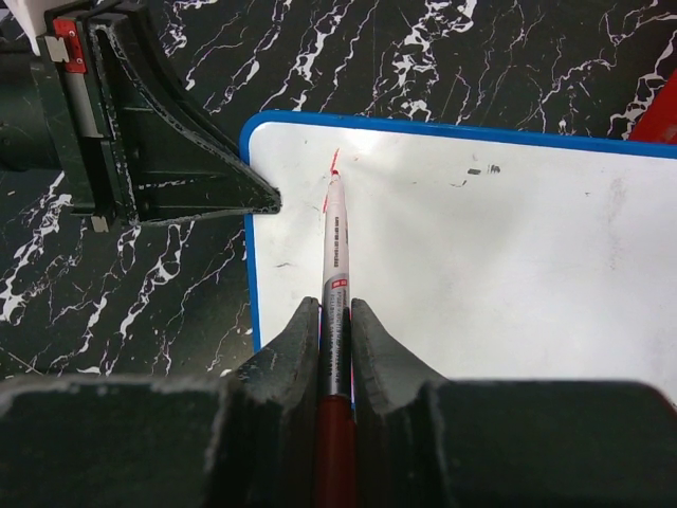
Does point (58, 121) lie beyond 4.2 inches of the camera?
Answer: Yes.
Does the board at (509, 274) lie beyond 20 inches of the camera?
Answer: No.
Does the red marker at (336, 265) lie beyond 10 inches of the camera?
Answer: No.
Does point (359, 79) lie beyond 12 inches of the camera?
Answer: Yes.
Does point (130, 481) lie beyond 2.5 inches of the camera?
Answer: No.
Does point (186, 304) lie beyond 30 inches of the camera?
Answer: No.
